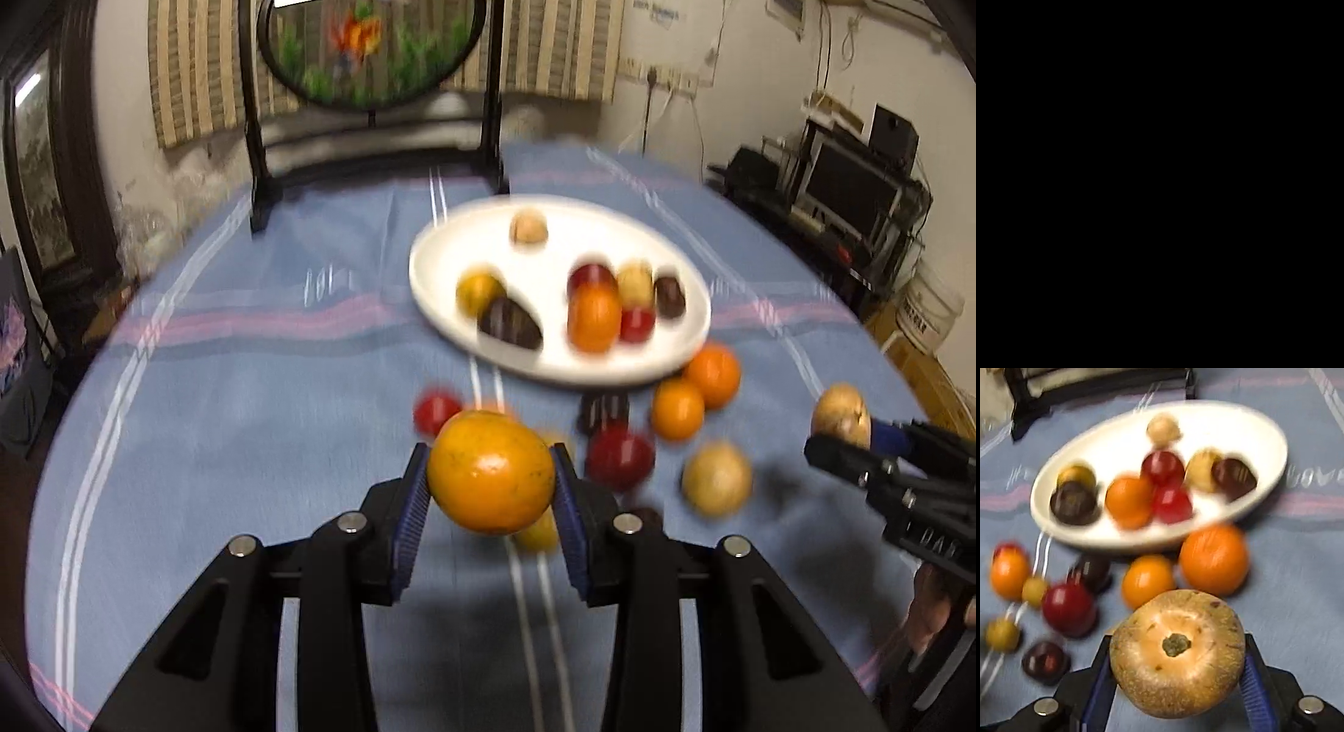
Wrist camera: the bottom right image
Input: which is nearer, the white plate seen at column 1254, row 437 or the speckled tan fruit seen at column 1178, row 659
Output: The speckled tan fruit
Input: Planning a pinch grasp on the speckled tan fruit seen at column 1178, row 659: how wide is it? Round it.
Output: 5 cm
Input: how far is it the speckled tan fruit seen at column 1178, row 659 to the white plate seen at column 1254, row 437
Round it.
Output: 29 cm
